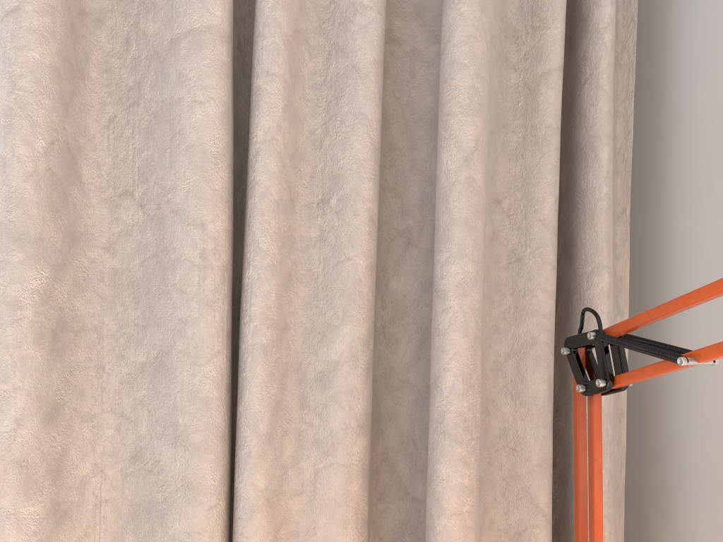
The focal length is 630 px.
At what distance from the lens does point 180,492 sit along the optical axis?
57 centimetres

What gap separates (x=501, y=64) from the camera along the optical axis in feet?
2.19

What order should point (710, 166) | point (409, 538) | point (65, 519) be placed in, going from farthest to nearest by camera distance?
point (409, 538) > point (710, 166) > point (65, 519)

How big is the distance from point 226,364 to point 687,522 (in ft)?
1.66

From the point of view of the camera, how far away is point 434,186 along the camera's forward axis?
680 millimetres

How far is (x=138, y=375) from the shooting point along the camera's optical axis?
58cm

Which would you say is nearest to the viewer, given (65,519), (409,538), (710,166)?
(65,519)

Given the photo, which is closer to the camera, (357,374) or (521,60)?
(357,374)

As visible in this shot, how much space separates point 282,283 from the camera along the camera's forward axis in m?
0.60

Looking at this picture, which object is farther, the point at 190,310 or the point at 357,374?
the point at 357,374

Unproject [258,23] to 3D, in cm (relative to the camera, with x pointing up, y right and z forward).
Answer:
(23, -10, 58)

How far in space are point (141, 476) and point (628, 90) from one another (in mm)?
626

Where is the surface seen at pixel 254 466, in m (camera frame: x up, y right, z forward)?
(-0.18, -0.10, 0.58)

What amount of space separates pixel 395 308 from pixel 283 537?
0.26m

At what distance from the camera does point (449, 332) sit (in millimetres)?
586

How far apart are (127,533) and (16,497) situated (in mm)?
116

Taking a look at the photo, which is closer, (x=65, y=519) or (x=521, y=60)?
(x=65, y=519)

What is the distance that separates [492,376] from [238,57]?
424 mm

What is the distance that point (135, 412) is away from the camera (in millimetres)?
585

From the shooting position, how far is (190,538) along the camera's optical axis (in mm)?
566

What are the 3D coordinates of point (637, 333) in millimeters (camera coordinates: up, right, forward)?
(-77, 327, 743)

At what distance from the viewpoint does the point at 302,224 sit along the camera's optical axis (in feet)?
2.04

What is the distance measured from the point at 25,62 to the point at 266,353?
316 mm
